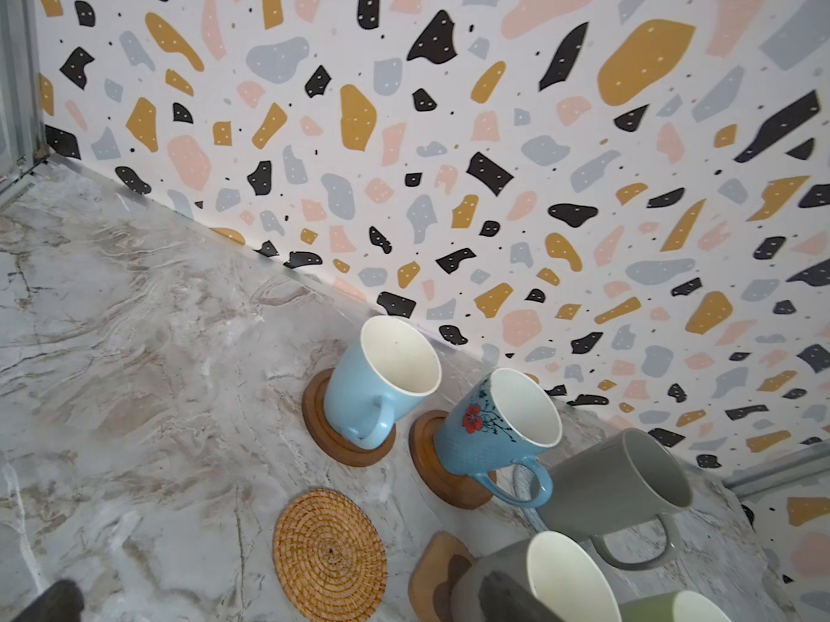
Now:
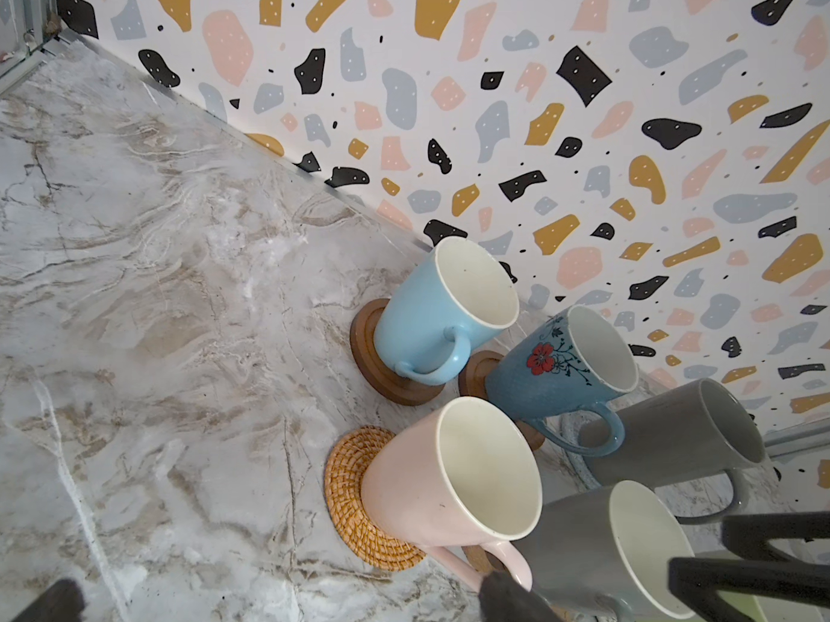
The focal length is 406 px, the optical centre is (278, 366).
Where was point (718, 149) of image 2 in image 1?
[616, 225]
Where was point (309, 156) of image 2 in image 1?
[268, 244]
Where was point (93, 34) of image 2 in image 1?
[76, 156]
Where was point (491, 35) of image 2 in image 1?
[407, 146]
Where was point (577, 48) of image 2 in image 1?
[479, 153]
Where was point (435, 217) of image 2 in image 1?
[384, 289]
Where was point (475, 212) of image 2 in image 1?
[419, 284]
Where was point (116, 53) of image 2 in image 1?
[96, 170]
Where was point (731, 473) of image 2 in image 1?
[662, 518]
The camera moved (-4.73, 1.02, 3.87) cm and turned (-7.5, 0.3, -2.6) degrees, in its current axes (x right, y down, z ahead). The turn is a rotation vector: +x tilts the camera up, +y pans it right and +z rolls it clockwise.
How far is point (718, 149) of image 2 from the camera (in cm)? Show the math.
Same point in image 1: (616, 225)
Lens distortion: small, but non-square pixels can throw off triangulation
Depth ≈ 40.3 cm
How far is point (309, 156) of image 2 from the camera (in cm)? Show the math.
Same point in image 1: (268, 244)
Lens distortion: small, but non-square pixels can throw off triangulation
Depth ≈ 50.1 cm
